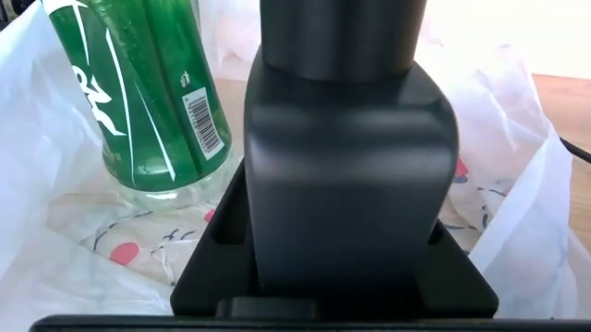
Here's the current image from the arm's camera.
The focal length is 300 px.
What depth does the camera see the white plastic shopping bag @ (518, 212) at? 108 millimeters
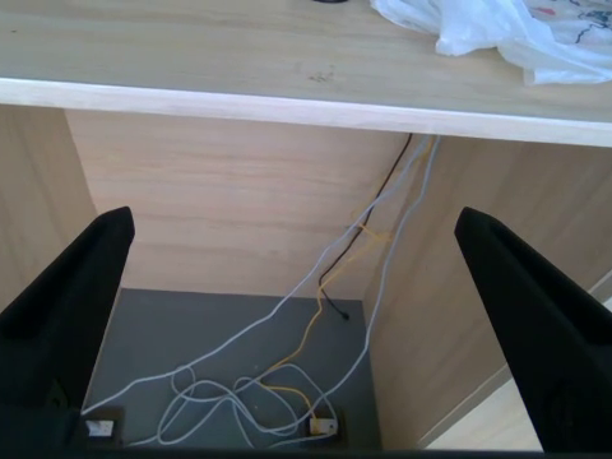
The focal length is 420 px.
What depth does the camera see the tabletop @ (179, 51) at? 312 millimeters
